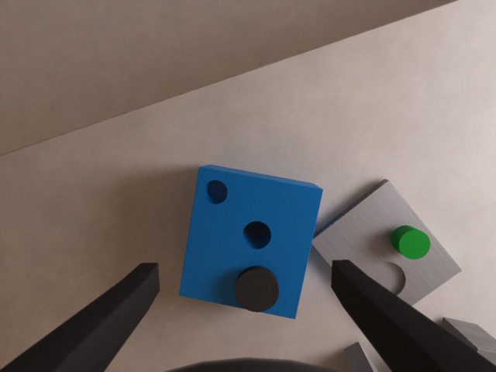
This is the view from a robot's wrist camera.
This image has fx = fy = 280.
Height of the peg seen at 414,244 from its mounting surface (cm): 2
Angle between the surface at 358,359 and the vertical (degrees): 0
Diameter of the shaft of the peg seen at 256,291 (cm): 4
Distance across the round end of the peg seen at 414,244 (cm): 3
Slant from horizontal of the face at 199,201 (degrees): 0
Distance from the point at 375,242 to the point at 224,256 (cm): 16
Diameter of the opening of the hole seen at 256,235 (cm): 3
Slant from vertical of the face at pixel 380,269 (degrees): 90
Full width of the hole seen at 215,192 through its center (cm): 2
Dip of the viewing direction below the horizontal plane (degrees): 83
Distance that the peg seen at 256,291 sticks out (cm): 1
